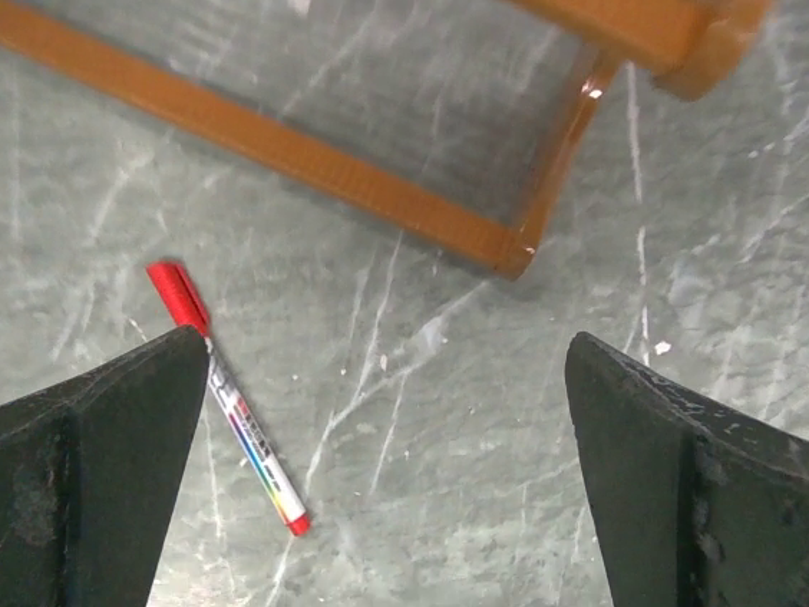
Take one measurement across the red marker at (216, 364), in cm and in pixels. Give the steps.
Physical size: about 14.1 cm
Edges: (161, 261), (306, 532)
Apparent size = sqrt((306 - 161)^2 + (532 - 261)^2) = 307 px
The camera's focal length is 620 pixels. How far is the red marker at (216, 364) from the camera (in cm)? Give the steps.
Depth = focal length * physical size / apparent size = 620 * 14.1 / 307 = 28.5 cm
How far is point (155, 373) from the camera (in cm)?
11.9
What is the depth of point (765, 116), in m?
0.345
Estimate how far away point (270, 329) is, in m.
0.299
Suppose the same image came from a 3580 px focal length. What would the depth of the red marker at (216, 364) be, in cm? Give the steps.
Depth = focal length * physical size / apparent size = 3580 * 14.1 / 307 = 164.4 cm
